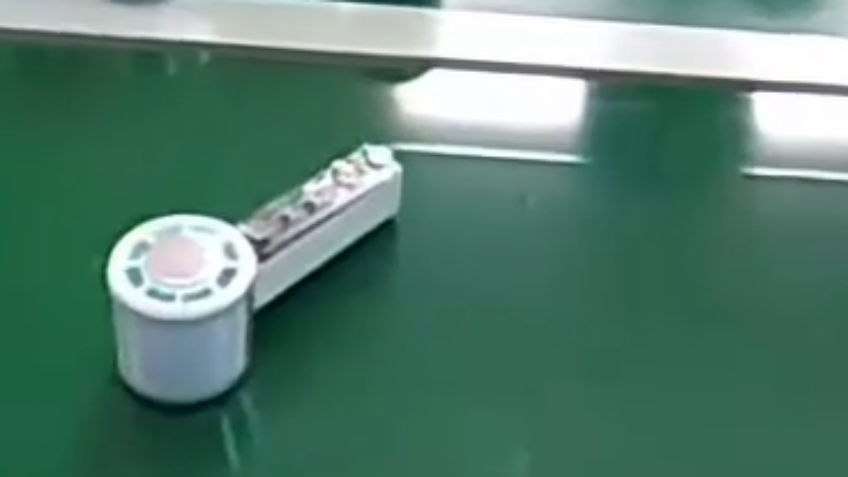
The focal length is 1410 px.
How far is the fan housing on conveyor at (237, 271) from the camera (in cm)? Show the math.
Edge pixels: (110, 308), (399, 207)
True size ≈ 13.6 cm
Size in pixels = √((399 − 110)² + (308 − 207)²) = 306 px
Distance from the camera = focal length × true size / size in pixels = 1410 × 13.6 / 306 = 62.7 cm
